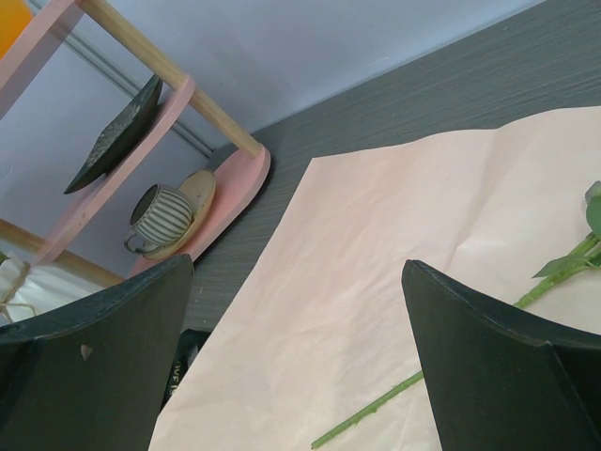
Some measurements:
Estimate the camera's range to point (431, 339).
about 11.7 centimeters
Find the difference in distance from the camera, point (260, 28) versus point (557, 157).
about 31.0 centimeters
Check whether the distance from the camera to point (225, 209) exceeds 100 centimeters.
no
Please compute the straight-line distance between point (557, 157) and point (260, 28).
about 49.7 centimeters
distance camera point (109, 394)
about 8.8 centimeters
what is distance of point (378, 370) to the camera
about 30.3 centimeters
